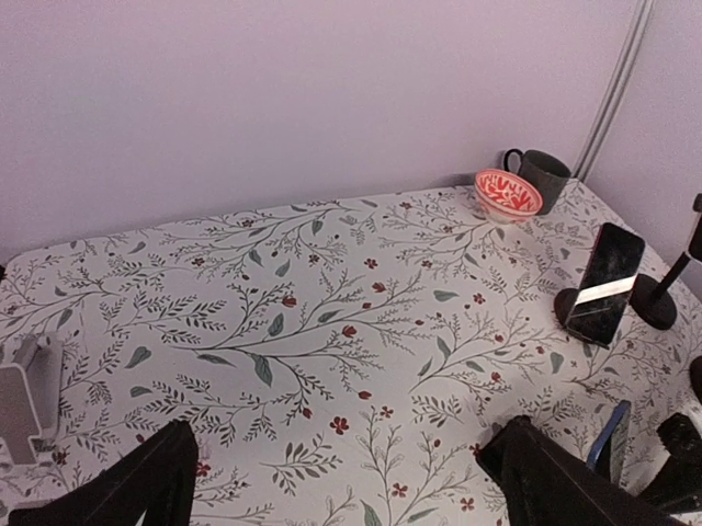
From this vantage point, how far off is pixel (531, 20), in inches? A rough figure will do. Spell it out.

eighteen inches

Determine whether pixel (466, 456) is located at a distance greater than 8 inches from the camera.

yes

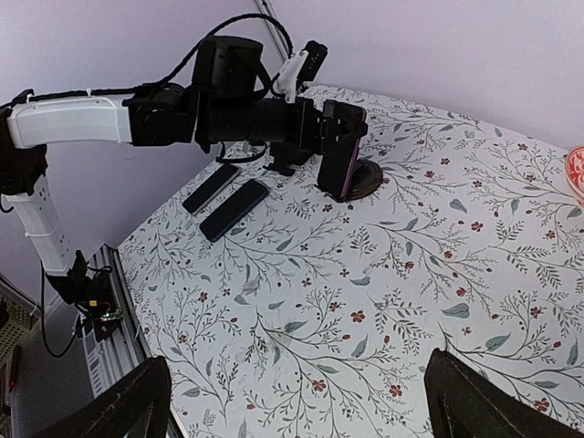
From this vantage point, how far off is pixel (297, 394), in inches? A rough figure will do. Spell it out.

thirteen inches

Determine whether pixel (549, 142) is located at a distance greater than 10 inches from the camera.

yes

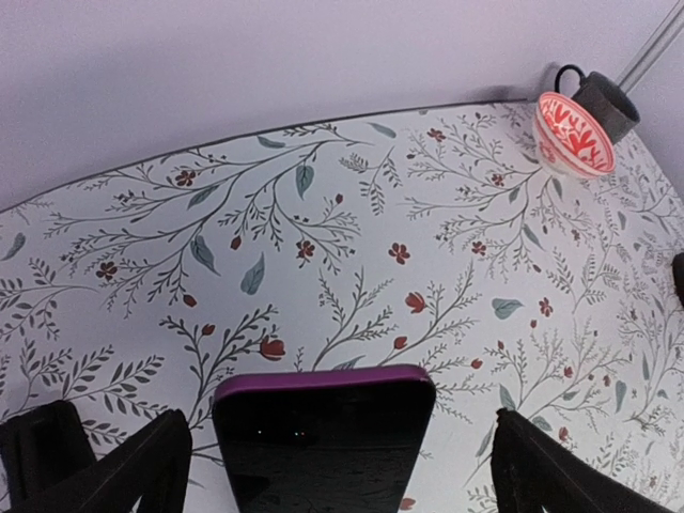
From this vantage point, how far off is pixel (127, 40), in inches? A rough figure will do. Spell it out.

seven inches

Determine whether pixel (172, 488) is located at a distance greater than 1.9 inches from the camera.

yes

